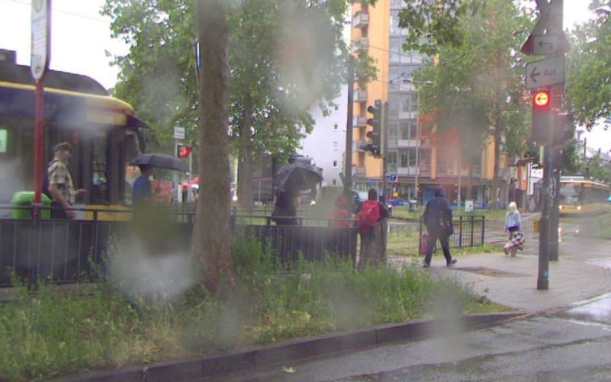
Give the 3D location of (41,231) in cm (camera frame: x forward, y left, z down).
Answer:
(736, 301, 44)

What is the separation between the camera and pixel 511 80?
10.9 m

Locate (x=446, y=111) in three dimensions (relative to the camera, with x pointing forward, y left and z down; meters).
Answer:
(54.50, -11.74, -6.39)

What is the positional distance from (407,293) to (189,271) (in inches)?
112

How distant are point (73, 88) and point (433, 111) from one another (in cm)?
5041

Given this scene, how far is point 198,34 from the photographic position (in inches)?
280

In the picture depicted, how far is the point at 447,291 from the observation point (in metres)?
8.75

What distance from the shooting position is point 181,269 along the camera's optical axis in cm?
674

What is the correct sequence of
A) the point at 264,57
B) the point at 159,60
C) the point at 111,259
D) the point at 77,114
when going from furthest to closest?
1. the point at 264,57
2. the point at 159,60
3. the point at 77,114
4. the point at 111,259

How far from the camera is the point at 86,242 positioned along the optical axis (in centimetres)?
774

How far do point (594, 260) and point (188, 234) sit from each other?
38.3ft

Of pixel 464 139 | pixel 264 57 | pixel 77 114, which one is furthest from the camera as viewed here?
pixel 464 139

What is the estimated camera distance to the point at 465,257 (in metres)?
14.8

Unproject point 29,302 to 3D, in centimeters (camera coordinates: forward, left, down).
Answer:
(666, 285, 111)

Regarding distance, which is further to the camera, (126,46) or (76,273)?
(126,46)

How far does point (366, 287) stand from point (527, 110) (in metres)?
4.45

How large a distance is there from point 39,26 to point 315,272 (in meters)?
4.32

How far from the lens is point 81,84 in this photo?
10623 millimetres

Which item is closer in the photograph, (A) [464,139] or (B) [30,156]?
(B) [30,156]

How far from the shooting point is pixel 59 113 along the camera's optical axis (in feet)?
33.3

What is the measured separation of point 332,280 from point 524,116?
4893 mm

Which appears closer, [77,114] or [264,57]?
[77,114]

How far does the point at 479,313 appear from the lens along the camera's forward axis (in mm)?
7842
